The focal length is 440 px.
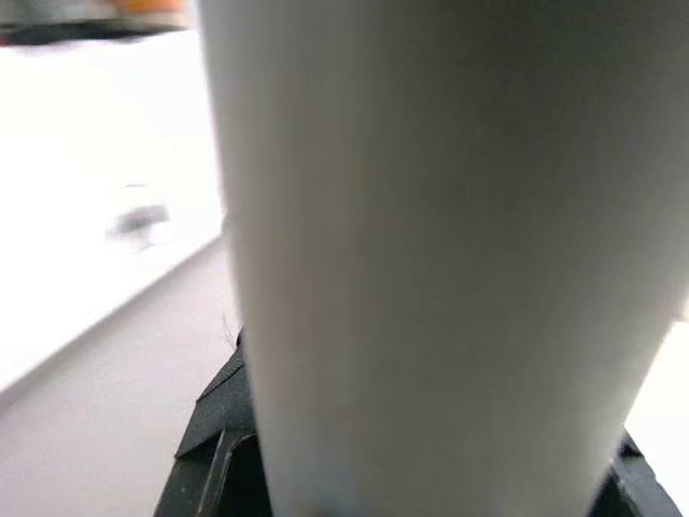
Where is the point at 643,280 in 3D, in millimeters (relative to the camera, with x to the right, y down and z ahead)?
(35, 3, 50)

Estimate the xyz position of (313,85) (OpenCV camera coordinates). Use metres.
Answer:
(-0.003, -0.018, 0.046)

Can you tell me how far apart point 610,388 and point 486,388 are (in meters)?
0.018

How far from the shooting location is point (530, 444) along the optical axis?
5.8cm

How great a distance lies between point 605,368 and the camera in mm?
54

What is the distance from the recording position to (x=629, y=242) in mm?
48

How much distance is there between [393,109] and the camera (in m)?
0.044

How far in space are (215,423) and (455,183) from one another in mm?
51

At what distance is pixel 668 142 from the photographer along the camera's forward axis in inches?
1.73

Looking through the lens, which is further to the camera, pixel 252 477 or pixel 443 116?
pixel 252 477

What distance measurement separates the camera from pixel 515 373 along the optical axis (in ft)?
0.171

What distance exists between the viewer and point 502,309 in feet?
0.161

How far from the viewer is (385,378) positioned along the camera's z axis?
0.056 m

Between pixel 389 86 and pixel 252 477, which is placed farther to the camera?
pixel 252 477

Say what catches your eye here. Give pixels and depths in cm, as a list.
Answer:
- leg (430, 238): 4.8 cm

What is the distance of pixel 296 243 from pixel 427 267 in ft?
0.055

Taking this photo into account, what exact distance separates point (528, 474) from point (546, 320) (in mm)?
27
